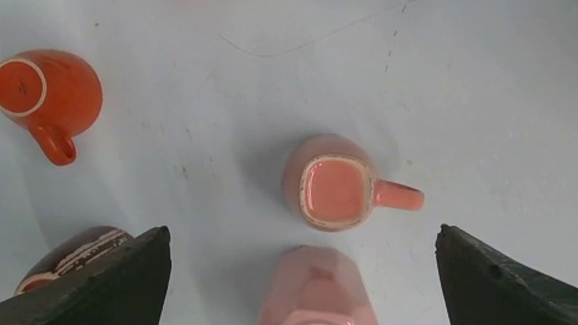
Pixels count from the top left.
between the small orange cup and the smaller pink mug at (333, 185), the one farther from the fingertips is the small orange cup.
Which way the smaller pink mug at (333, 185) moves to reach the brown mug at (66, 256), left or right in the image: left.
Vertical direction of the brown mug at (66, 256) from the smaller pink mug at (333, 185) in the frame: down
